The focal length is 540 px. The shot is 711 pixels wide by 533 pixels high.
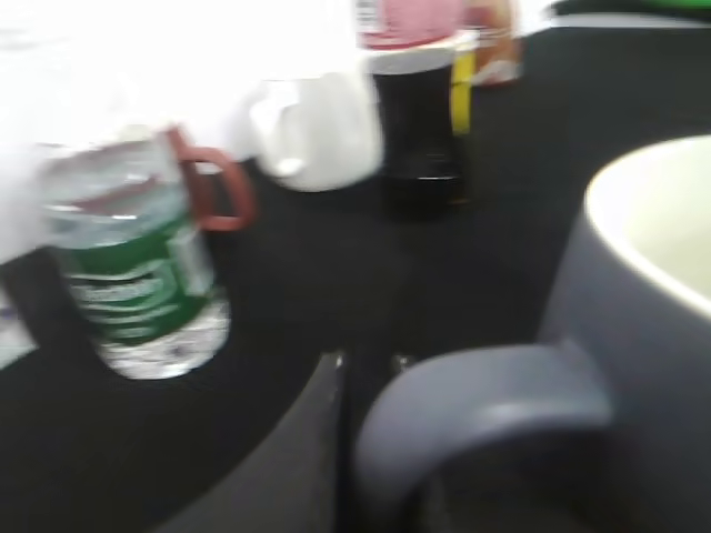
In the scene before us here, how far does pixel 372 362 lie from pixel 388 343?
1.4cm

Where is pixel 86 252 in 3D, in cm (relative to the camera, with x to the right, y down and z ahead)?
(-11.0, 0.2, 22.4)

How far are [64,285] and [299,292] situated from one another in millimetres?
156

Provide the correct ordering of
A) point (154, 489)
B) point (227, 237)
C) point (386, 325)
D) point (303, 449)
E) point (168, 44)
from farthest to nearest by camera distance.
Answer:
point (168, 44)
point (227, 237)
point (386, 325)
point (154, 489)
point (303, 449)

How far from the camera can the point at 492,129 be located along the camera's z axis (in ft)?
1.55

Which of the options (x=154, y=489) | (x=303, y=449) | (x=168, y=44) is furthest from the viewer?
(x=168, y=44)

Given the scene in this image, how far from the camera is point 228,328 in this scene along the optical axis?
0.927ft

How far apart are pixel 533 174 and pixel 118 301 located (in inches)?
11.11

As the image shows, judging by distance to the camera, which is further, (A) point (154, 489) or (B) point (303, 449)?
(A) point (154, 489)

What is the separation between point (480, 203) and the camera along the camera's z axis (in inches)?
14.16

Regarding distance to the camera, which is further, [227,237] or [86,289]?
[227,237]

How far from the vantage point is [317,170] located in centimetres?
40.7

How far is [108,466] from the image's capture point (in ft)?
0.72

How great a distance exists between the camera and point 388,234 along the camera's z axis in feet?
1.12

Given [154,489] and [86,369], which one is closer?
[154,489]

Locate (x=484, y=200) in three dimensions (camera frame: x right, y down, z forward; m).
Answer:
(0.086, -0.032, 0.363)

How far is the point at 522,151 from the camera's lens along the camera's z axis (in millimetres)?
422

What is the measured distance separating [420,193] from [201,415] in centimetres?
18.9

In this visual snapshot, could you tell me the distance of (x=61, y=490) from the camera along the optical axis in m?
0.21

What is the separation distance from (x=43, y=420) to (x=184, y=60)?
30.3cm

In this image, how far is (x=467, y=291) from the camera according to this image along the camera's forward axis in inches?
11.09

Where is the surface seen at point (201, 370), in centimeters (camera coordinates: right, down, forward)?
(-7.3, 5.8, 25.9)

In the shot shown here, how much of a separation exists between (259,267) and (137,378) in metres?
0.10
